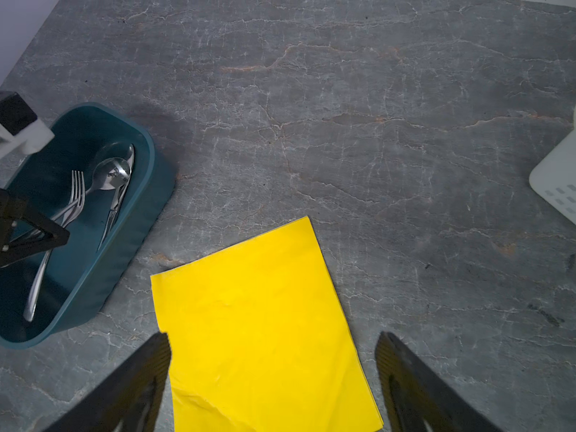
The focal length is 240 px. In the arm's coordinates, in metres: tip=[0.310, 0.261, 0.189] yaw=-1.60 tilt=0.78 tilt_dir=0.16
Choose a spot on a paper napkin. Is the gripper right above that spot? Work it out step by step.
Paper napkin: at (259, 328)
Going straight down, the gripper lands at: (298, 309)
Error right in the picture ~ -0.042 m
Error up in the picture ~ -0.019 m
Picture right, in the arm's axes = (cos(yaw), sin(yaw)) = (cos(-1.60), sin(-1.60)) = (-0.029, -1.000)
Picture up, in the arm's axes = (-sin(yaw), cos(yaw)) = (1.000, -0.029)
Move = error right * picture right + error up * picture up = -0.042 * (-0.029, -1.000) + (-0.019) * (1.000, -0.029) = (-0.018, 0.043) m
New position = tip + move = (0.310, 0.261) + (-0.018, 0.043) = (0.292, 0.304) m
Distance to move = sqrt((-0.018)**2 + 0.043**2) = 0.047 m
Lined up (within 0.02 m)? 0.047 >= 0.02, so no
